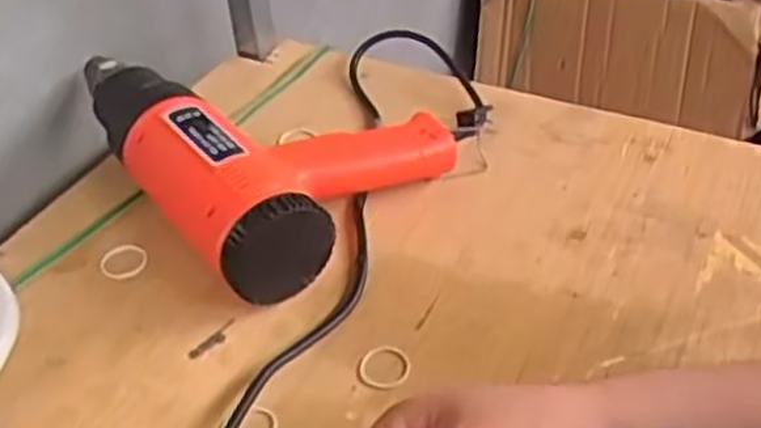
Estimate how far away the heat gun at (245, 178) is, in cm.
64.1
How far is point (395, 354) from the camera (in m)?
0.515
